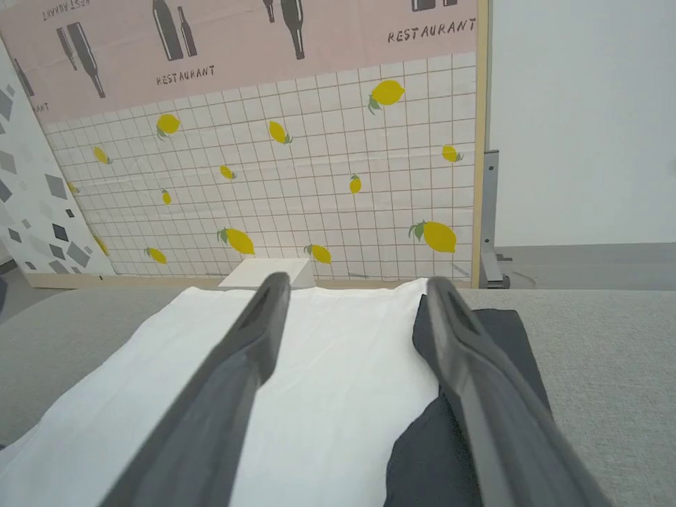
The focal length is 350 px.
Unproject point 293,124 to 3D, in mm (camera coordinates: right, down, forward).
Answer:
(-108, -315, 853)

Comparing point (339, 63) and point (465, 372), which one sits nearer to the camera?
point (465, 372)

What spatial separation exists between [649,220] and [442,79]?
2.231ft

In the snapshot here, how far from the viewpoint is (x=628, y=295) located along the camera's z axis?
0.37m

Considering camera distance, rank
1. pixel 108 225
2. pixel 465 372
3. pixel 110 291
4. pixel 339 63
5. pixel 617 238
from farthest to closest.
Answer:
pixel 108 225 > pixel 617 238 > pixel 339 63 > pixel 110 291 > pixel 465 372

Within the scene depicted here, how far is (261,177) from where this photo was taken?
37.12 inches

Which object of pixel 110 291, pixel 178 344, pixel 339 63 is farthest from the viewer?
pixel 339 63

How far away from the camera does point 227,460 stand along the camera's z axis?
6.4cm

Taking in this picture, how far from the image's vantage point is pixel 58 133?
1.05 metres

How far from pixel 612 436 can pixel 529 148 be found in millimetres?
825

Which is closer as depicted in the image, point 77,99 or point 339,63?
point 339,63

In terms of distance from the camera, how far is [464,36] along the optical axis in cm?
67.7

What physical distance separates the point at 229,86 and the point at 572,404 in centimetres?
90.8

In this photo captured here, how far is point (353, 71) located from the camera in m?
0.76

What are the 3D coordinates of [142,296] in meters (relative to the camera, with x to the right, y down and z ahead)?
(-0.295, 0.065, 0.529)

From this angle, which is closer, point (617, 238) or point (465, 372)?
point (465, 372)

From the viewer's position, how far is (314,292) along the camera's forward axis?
45.1 centimetres

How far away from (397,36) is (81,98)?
888 mm

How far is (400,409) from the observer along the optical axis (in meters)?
0.27

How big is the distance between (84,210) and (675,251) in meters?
1.81

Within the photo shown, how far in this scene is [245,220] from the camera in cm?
102.5

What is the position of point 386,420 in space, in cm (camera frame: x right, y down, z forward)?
(3.7, 12.5, 26.0)

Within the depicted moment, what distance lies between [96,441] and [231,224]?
80.9cm
